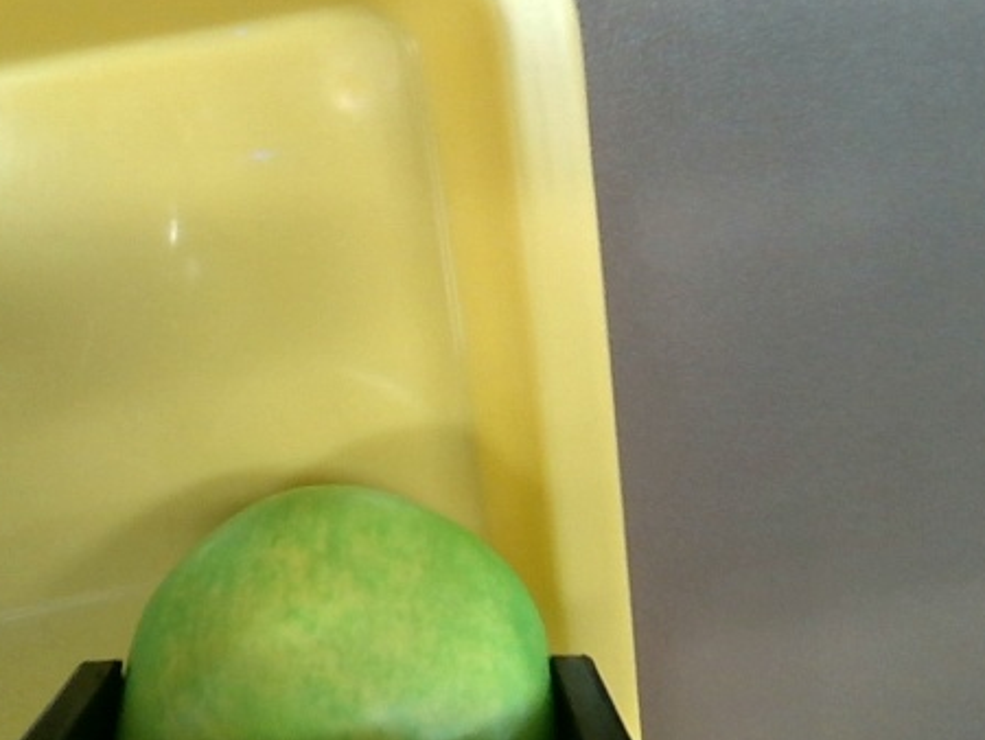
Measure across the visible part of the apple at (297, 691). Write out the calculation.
Real span ≈ 7.1 cm
Opposite edges: (123, 691), (552, 691)
Apparent span = 552 − 123 = 429 px
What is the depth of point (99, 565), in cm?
18.7
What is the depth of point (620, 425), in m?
0.193
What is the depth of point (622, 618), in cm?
17.3
